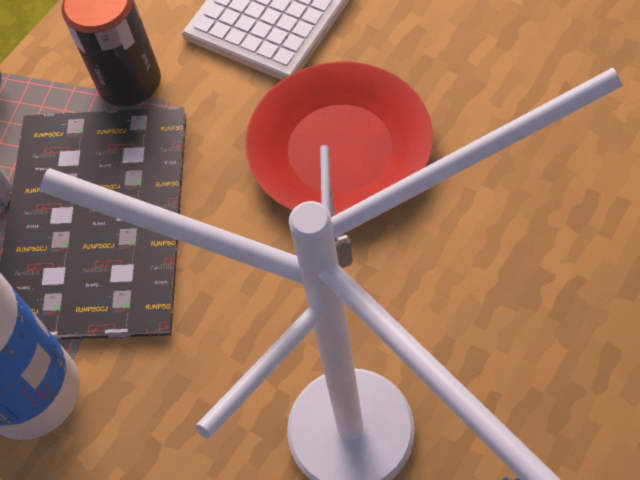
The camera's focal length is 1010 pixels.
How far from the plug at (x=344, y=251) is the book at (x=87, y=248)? 10.9 inches.
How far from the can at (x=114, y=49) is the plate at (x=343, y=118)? 8.8 inches.
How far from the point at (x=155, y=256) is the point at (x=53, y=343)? 5.3 inches.
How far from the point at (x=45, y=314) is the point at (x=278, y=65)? 13.0 inches.
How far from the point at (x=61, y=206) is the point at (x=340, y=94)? 11.3 inches.
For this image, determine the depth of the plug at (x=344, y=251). 30.3 inches.
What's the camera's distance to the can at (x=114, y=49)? 36.4 inches.
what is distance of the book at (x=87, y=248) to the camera 36.2 inches.
